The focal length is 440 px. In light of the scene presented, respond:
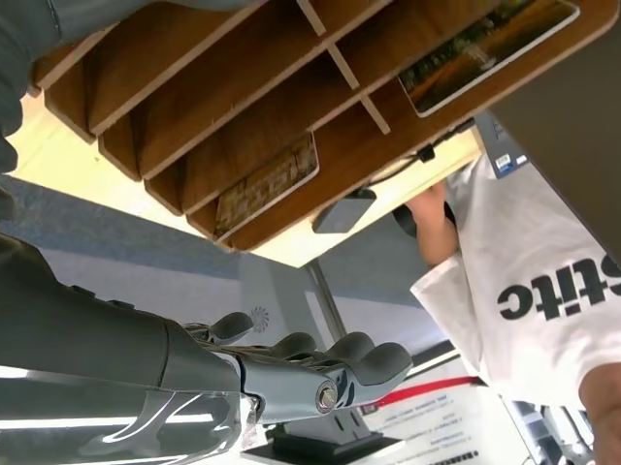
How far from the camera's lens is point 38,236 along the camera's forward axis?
150.5cm

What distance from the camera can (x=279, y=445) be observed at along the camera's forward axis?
4.305 ft

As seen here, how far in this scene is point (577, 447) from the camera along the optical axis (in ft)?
5.108

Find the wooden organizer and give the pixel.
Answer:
(276,117)

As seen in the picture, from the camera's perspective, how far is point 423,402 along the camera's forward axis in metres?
7.077
